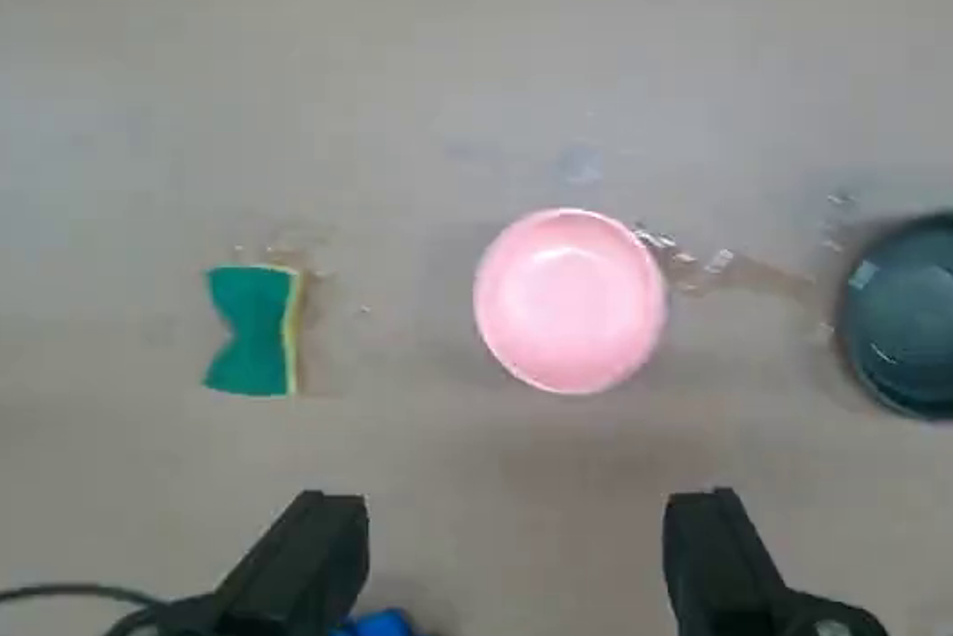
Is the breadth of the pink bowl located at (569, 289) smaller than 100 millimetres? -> no
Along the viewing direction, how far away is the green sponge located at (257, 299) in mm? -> 548 millimetres
